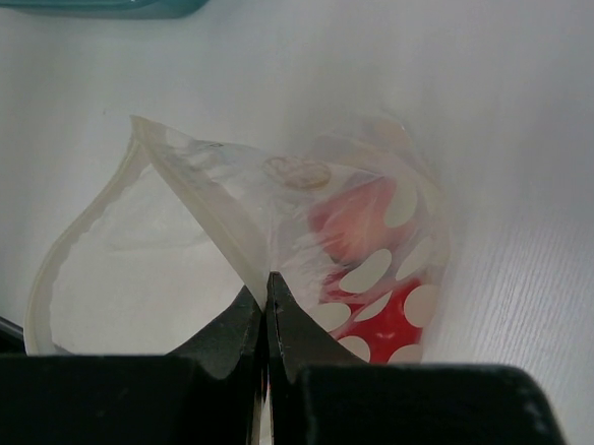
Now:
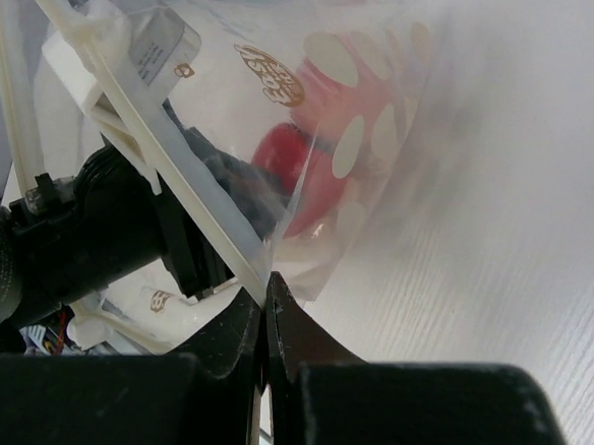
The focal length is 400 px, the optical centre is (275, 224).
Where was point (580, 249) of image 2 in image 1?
[474, 217]
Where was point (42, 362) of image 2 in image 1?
on the gripper
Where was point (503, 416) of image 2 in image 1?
on the gripper
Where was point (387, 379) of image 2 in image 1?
on the gripper
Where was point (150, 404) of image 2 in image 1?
on the gripper
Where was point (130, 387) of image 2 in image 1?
on the gripper
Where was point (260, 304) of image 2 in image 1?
on the gripper
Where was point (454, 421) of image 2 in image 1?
on the gripper
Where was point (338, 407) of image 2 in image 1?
on the gripper
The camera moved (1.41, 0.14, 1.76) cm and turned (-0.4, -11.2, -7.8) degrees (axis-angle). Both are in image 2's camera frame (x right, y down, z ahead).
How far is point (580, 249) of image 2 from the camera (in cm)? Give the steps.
In image 1: (474, 217)
Lens distortion: small
With the camera's turn undone = (474, 217) rotated by (0.4, 11.2, 7.8) degrees = (582, 250)
Disparity in x = 582 - 580 = 2 px, too small to triangulate
Estimated depth ≈ 25.1 cm
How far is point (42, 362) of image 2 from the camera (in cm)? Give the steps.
In image 1: it moves with the camera, so can't triangulate
Estimated depth ≈ 3.4 cm
